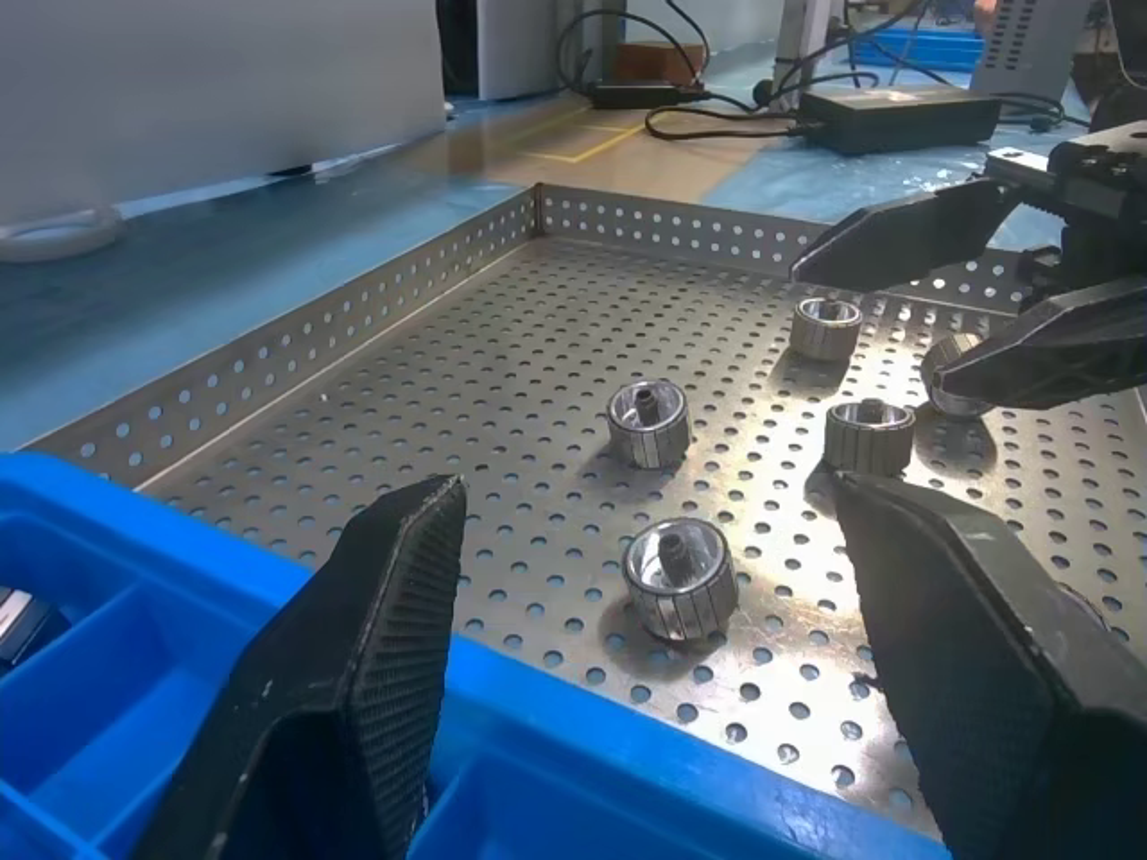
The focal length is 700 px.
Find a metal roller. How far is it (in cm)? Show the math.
Location: (870, 430)
Edge pixels: (825, 432), (910, 441)
Apparent span = sqrt((910 - 825)^2 + (441 - 432)^2) = 85 px
True span ≈ 3.4 cm
Depth = focal length * true span / apparent span = 700 * 3.4 / 85 = 28.0 cm
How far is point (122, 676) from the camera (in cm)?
18.8
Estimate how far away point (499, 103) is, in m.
0.976
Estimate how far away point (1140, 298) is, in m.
0.174
